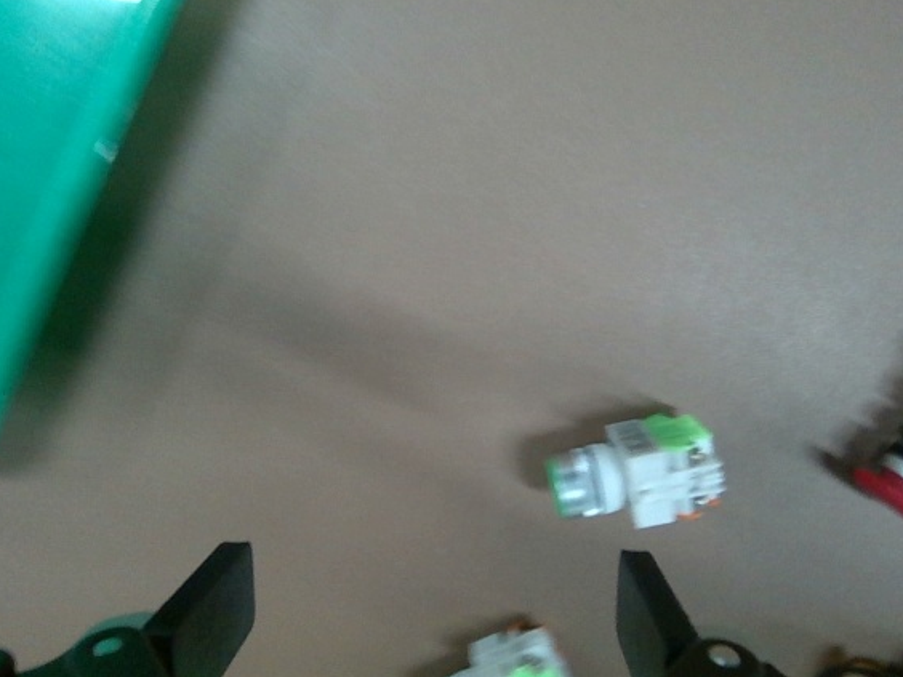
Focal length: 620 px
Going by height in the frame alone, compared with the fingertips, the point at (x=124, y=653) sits lower.
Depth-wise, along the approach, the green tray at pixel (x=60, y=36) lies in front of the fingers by 7.2 centimetres.
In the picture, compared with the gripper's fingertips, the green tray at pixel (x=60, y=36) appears higher.
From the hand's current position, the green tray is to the left.
